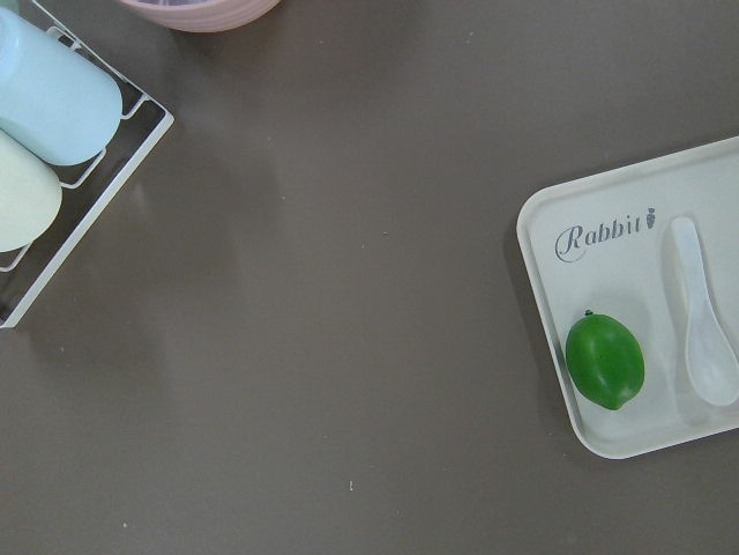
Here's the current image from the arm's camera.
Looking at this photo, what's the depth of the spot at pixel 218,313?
Looks like 0.446m.
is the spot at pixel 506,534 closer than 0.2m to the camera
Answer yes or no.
No
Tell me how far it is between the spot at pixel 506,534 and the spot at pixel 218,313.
About 0.293m.
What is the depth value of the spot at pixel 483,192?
Looks like 0.446m.
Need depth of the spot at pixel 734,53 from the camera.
0.447m or so.
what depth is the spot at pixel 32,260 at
It's about 0.448m away.
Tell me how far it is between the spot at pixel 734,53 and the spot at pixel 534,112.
Around 0.176m.
